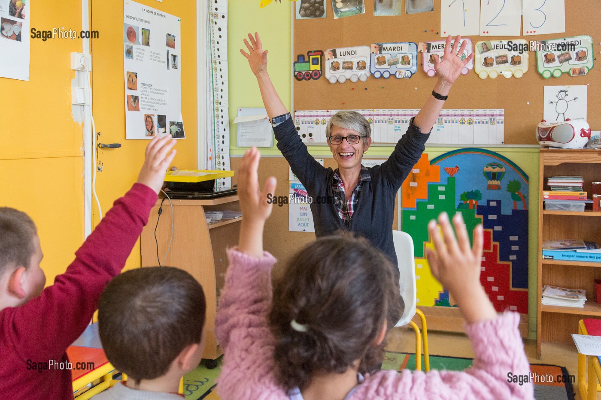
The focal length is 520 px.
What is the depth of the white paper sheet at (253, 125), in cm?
375.6
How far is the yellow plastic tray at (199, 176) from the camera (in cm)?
293.9
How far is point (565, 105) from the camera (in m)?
3.180
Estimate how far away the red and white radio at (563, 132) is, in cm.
294.7
